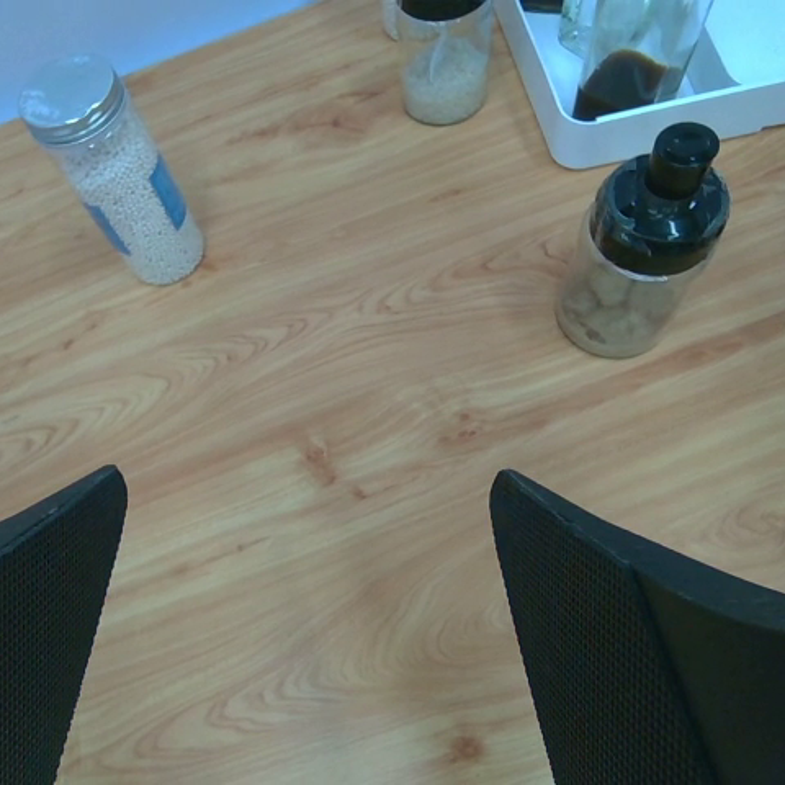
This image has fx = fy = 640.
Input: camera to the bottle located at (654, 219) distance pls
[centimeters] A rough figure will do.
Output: 29 cm.
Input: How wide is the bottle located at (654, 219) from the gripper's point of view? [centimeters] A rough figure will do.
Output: 6 cm.
